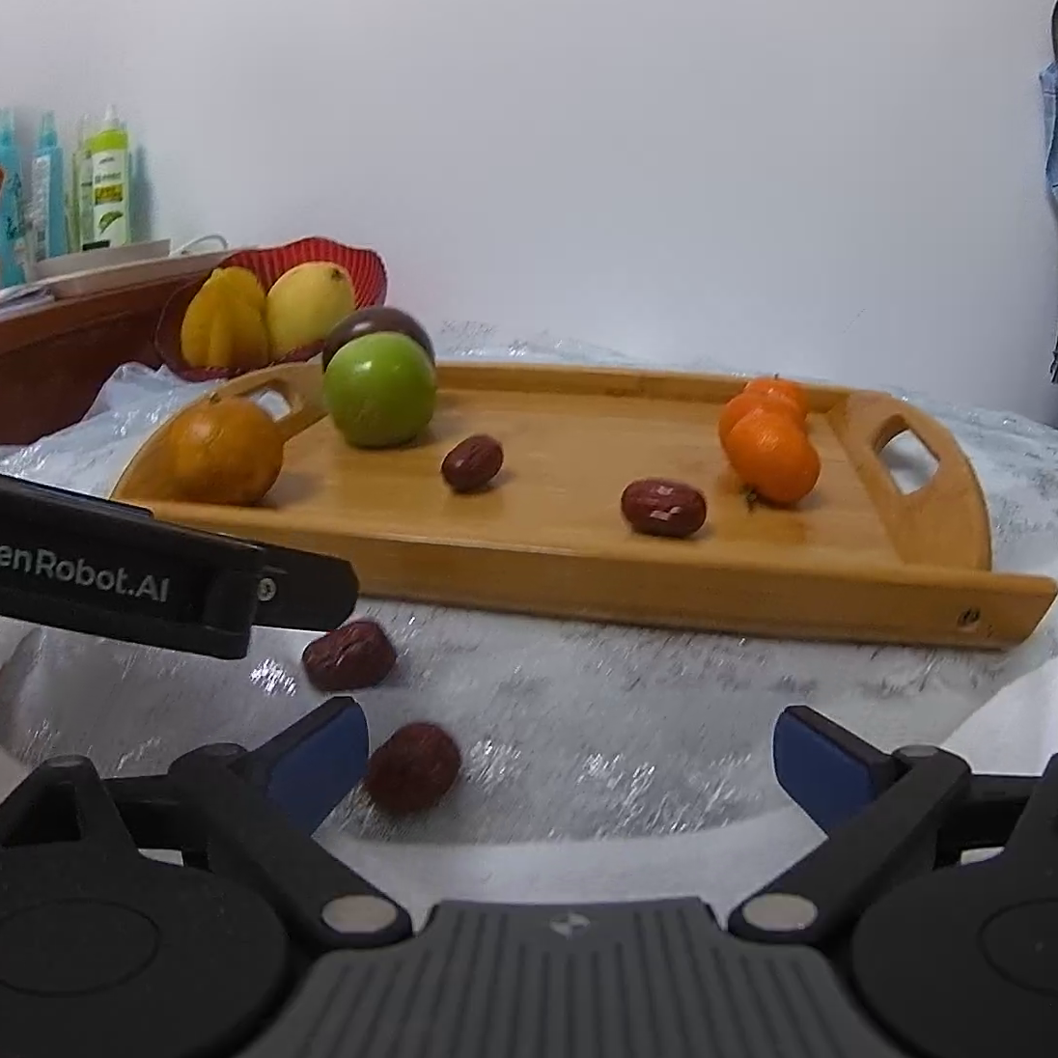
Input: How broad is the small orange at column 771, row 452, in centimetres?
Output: 4.2
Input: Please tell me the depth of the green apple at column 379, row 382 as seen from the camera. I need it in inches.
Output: 13.3
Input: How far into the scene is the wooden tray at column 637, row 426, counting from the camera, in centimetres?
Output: 39.5
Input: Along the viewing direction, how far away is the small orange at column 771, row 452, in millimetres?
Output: 284
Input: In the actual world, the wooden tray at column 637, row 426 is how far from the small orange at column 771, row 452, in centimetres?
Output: 12.3
